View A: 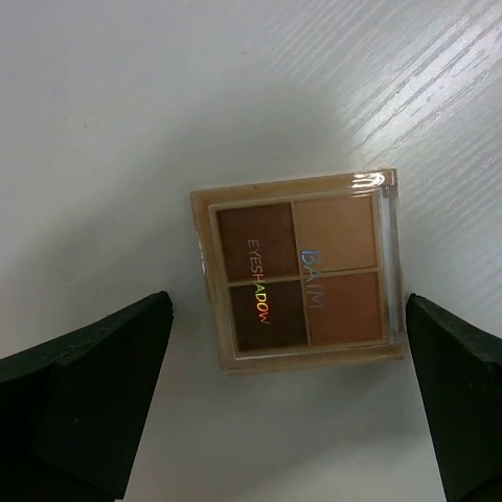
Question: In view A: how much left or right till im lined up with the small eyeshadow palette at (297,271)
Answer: With respect to the gripper tips, the lateral displacement of the small eyeshadow palette at (297,271) is 0.4 cm right.

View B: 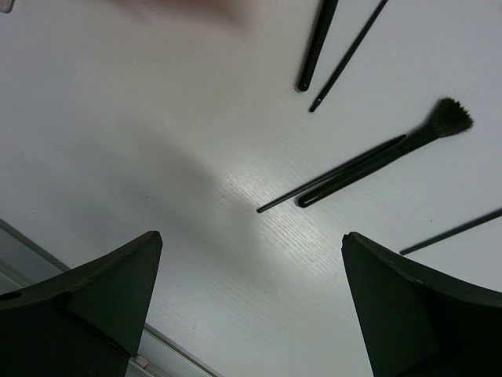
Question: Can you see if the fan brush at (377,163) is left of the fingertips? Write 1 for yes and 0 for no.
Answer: 0

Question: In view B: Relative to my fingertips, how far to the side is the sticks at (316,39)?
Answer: The side offset from the fingertips to the sticks at (316,39) works out to 5.8 cm right.

